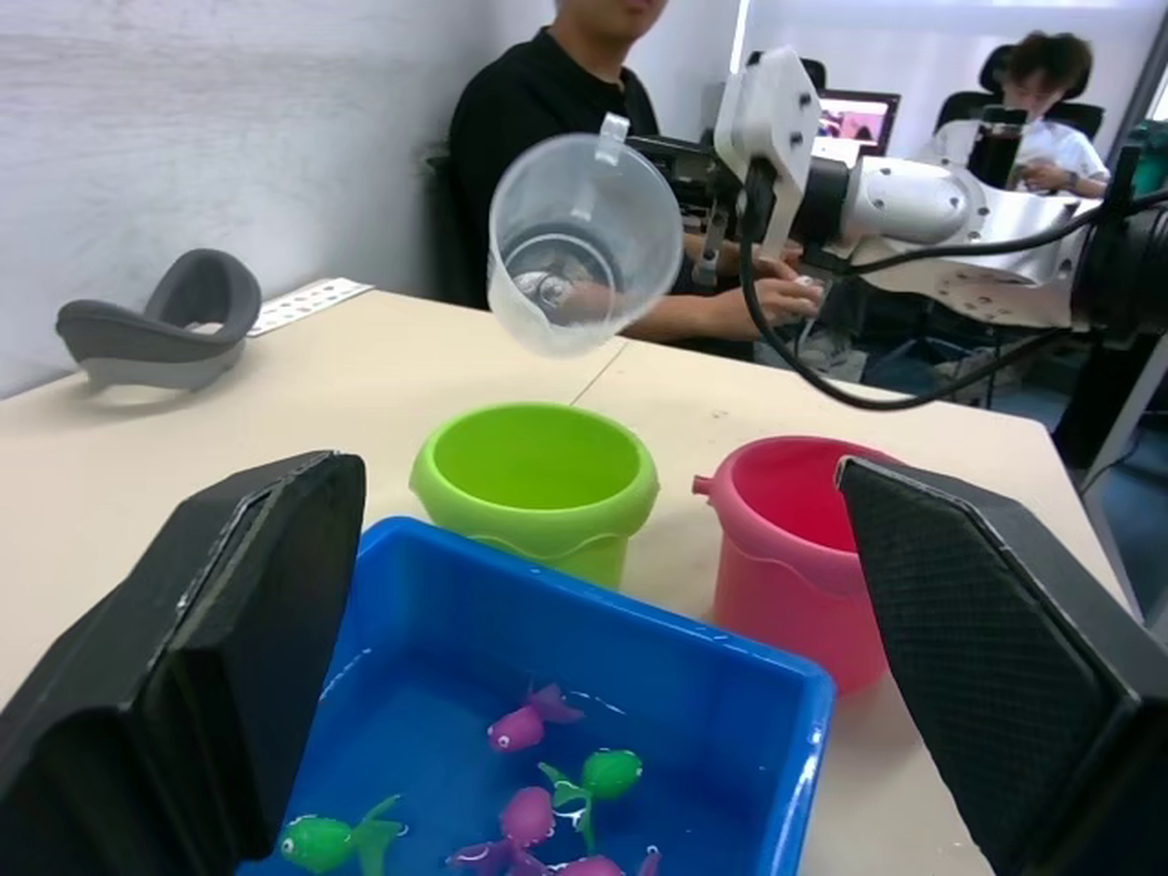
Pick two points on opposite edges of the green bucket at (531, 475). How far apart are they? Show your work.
True size ≈ 11.6 cm
Endpoints: (430, 439), (646, 517)
Apparent size = √((646 − 430)² + (517 − 439)²) = 230 px
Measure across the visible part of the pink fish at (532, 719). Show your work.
True size ≈ 3.5 cm
Endpoints: (490, 743), (563, 702)
Apparent size = √((563 − 490)² + (743 − 702)²) = 84 px
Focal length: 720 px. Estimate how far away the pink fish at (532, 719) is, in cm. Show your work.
Depth = focal length × true size ÷ apparent size = 720 × 3.5 ÷ 84 = 30.0 cm
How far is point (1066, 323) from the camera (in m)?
0.357
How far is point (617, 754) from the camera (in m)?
0.288
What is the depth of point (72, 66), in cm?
58.9
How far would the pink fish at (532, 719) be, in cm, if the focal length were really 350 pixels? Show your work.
Depth = focal length × true size ÷ apparent size = 350 × 3.5 ÷ 84 = 14.6 cm
